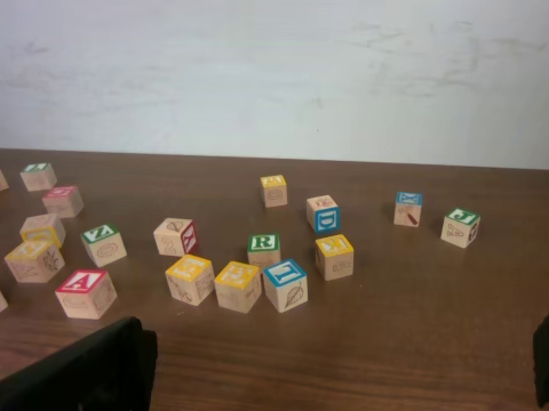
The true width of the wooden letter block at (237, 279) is 1.7 in.
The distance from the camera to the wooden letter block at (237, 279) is 12.9 in.
